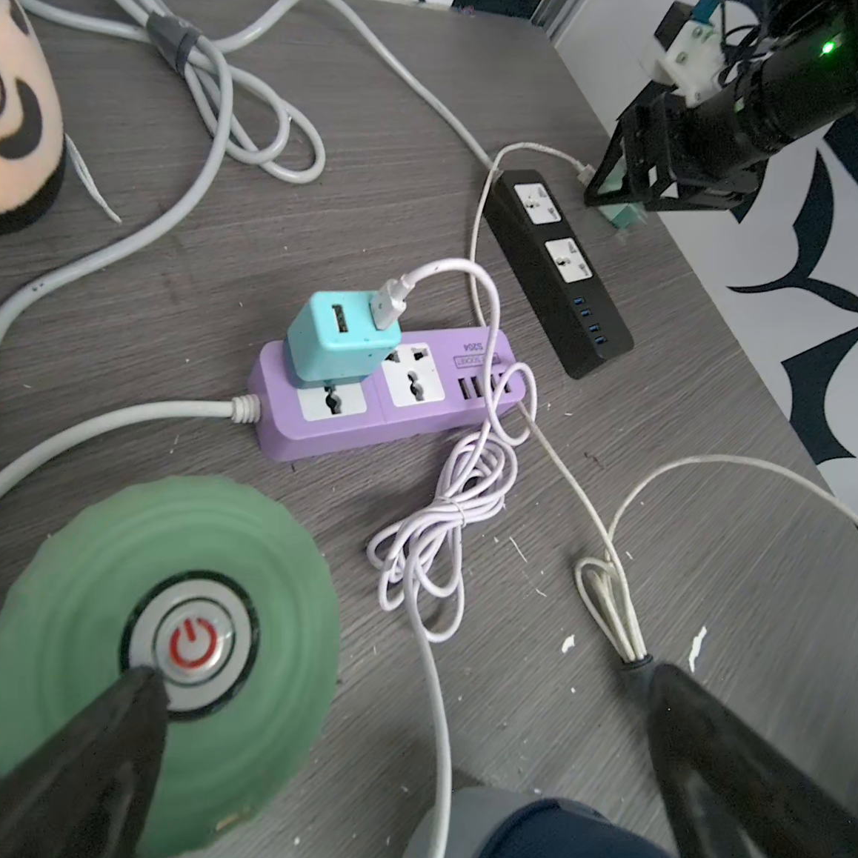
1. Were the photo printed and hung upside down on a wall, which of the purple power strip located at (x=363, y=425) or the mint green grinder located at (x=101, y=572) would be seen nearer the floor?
the purple power strip
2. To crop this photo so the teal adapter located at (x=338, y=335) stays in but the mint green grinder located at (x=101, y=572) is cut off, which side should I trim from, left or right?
left
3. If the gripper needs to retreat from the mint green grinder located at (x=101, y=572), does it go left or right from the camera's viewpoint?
right
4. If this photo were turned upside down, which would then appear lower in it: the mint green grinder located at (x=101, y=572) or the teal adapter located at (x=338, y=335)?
the teal adapter
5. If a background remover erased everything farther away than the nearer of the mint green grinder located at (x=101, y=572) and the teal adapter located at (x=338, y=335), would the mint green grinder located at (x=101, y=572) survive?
yes
